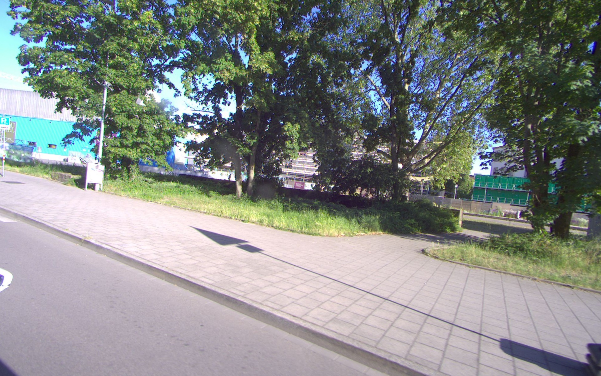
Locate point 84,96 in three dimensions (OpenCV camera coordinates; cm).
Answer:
(-1043, -459, 1482)

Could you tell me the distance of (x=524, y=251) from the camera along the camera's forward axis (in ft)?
30.1

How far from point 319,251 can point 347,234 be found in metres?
3.09

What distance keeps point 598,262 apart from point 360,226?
22.3 ft

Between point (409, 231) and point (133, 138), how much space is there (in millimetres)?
13466

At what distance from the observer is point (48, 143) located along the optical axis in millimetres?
62751

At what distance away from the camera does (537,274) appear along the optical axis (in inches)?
278

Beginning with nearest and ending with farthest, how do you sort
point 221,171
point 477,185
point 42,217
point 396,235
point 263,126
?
point 42,217 < point 396,235 < point 263,126 < point 477,185 < point 221,171

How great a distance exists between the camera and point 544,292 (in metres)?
5.82

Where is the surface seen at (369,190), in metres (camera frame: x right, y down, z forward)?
(3.58, -0.28, 16.32)

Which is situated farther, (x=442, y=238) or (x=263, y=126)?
(x=263, y=126)

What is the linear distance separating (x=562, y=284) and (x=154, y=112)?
16.3m

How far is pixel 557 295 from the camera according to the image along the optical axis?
18.7 ft

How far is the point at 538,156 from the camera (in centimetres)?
976

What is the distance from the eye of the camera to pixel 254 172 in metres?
16.9

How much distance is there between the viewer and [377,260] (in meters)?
6.86

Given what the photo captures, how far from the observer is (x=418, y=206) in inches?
640

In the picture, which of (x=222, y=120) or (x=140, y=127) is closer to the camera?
(x=140, y=127)

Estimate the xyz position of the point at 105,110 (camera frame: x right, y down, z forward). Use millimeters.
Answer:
(-9391, -3971, 14766)

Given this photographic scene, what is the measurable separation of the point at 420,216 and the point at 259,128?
9.10 m

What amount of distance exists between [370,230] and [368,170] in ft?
19.9

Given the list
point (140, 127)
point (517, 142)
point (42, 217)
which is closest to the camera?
point (42, 217)

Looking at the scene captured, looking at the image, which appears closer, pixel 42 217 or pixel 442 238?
pixel 42 217
